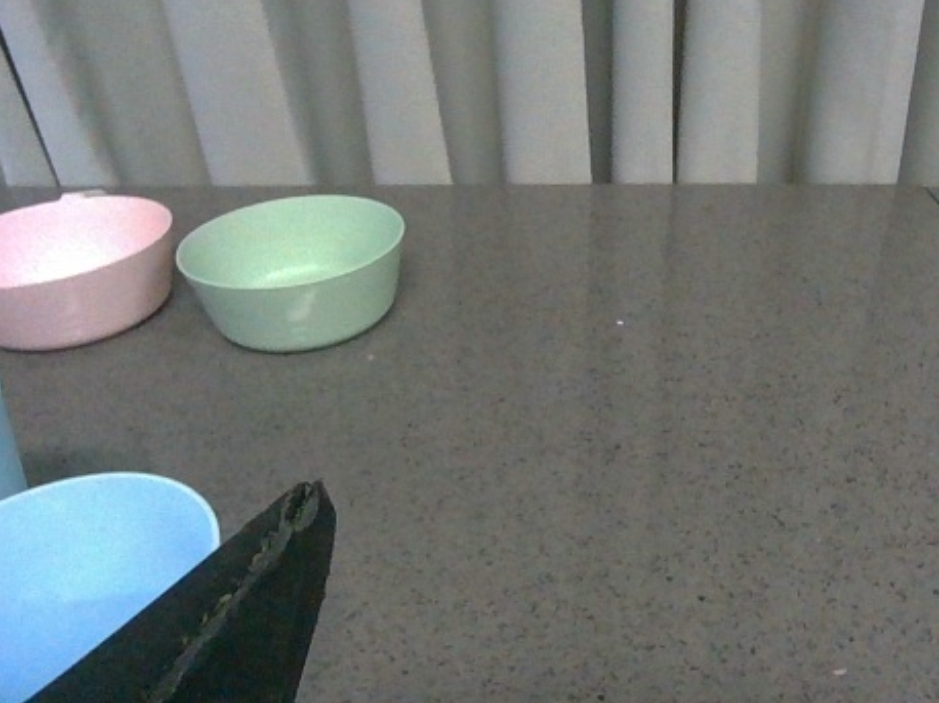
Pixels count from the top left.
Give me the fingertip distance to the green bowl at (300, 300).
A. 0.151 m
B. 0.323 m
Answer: B.
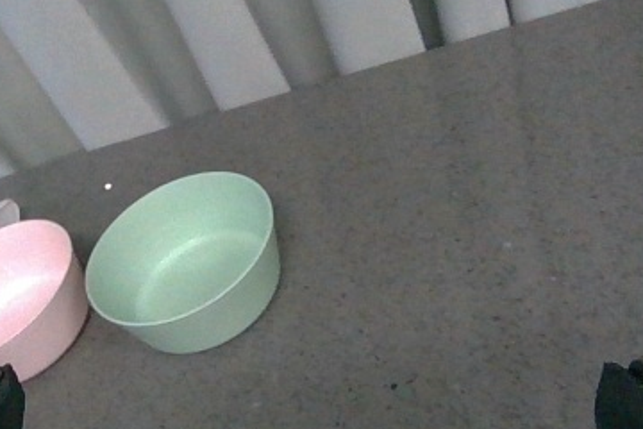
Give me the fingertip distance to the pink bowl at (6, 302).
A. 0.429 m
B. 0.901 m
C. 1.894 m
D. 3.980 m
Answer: A.
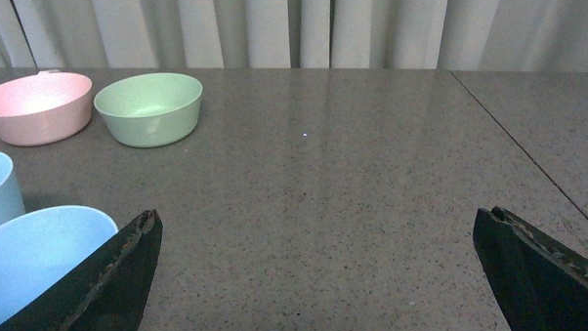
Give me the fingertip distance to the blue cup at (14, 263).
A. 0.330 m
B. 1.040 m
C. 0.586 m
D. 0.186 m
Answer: D.
